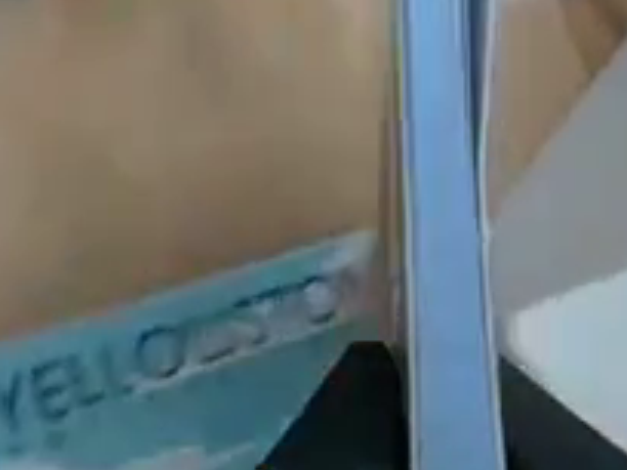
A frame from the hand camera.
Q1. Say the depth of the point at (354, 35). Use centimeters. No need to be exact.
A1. 35 centimetres

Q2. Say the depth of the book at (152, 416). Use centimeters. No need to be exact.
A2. 30 centimetres

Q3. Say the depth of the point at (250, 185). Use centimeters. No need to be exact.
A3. 33 centimetres

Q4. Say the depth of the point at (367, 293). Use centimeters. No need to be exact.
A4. 32 centimetres

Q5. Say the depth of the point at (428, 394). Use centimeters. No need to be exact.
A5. 8 centimetres

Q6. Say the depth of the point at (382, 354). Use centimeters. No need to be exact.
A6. 10 centimetres

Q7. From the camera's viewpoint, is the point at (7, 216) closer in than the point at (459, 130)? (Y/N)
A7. N

